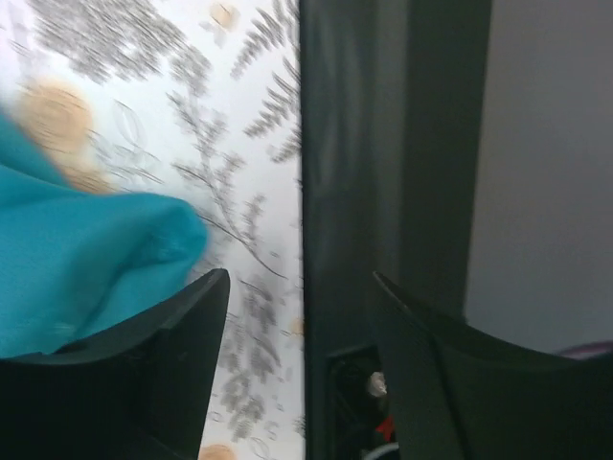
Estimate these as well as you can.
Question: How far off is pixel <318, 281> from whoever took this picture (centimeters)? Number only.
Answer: 23.0

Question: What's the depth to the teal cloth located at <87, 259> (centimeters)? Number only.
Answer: 15.8

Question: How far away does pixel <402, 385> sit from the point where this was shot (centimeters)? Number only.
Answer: 9.9

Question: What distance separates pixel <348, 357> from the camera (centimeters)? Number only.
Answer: 25.1

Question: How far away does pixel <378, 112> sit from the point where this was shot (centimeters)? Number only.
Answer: 21.7

